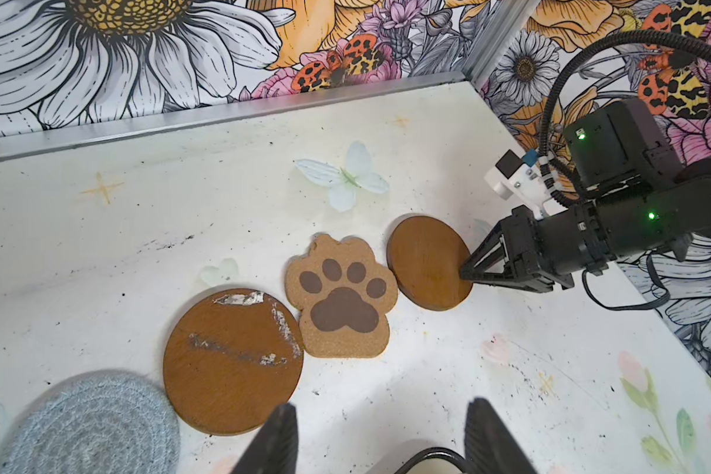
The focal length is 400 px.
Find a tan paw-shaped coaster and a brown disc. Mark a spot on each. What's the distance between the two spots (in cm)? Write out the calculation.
Tan paw-shaped coaster: at (341, 289), depth ≈ 40.3 cm
Brown disc: at (231, 355), depth ≈ 32.8 cm
Difference in the image plane ≈ 9.0 cm
Depth difference = 40.3 - 32.8 = 7.5 cm
Total distance = √(difference in the image plane² + depth difference²) = √(9.0² + 7.5²) = 11.7 cm
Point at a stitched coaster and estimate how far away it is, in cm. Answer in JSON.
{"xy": [87, 460], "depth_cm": 26.5}
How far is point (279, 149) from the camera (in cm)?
48.0
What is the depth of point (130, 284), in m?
0.339
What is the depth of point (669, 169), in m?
0.332
